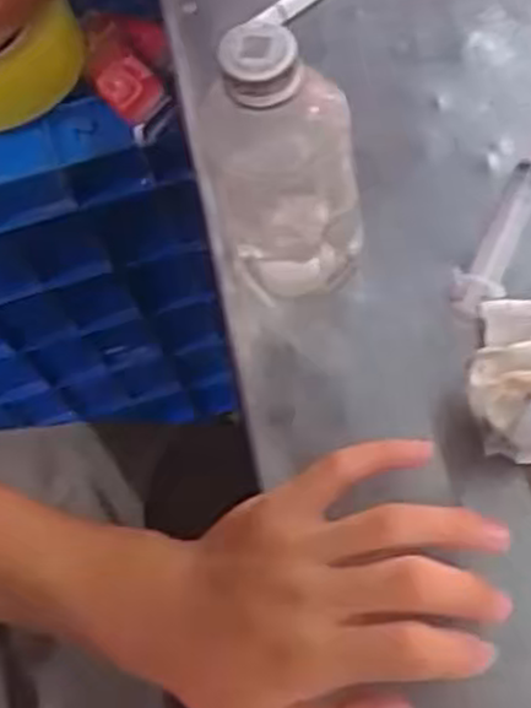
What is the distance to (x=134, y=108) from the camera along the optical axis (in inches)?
25.70

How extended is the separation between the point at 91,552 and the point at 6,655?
87 millimetres

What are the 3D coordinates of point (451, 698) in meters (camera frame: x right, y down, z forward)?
(0.084, 0.151, 0.429)

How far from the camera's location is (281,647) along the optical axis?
0.408 metres

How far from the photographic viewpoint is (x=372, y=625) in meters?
0.397

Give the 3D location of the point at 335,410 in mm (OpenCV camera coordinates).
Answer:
(37, 28, 482)

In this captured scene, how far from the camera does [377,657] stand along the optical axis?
39.4 centimetres

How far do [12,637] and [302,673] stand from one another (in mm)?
170

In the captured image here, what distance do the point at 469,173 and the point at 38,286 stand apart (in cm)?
43.5

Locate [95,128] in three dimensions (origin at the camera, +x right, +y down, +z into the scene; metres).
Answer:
(-0.123, -0.165, 0.680)

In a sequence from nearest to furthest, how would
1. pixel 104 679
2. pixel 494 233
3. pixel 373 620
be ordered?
pixel 373 620 < pixel 494 233 < pixel 104 679

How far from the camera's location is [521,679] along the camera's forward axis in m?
0.426

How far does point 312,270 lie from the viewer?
46.8cm

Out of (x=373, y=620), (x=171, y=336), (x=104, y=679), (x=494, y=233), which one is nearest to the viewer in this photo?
(x=373, y=620)

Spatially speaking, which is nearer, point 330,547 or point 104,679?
point 330,547

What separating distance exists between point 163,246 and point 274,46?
48.8cm

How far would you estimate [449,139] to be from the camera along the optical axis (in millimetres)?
512

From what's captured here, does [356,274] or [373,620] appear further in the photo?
[356,274]

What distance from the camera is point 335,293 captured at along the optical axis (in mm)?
494

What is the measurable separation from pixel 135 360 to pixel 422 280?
57.6 centimetres

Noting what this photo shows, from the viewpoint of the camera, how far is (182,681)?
434mm

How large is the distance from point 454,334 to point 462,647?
155mm
